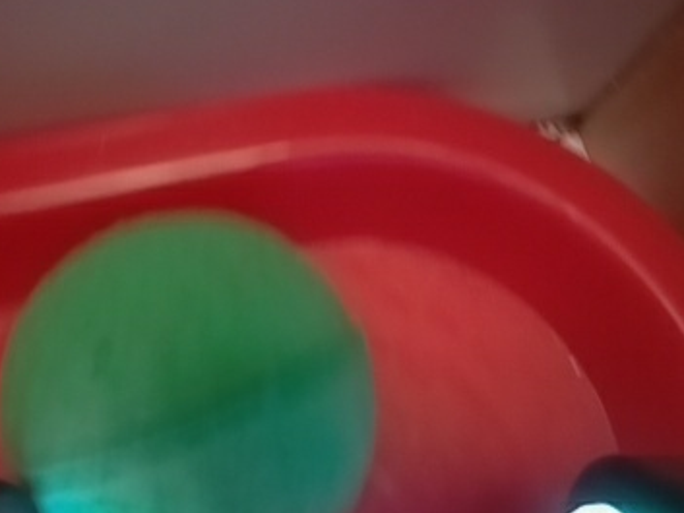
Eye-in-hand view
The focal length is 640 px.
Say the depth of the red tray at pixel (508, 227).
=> About 10 centimeters.
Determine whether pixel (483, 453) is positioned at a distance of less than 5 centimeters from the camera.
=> No.
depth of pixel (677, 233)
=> About 10 centimeters.
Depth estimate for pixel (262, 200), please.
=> About 10 centimeters.
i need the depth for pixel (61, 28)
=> About 8 centimeters.
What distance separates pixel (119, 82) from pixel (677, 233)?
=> About 9 centimeters.
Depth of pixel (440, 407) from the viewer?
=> About 10 centimeters.
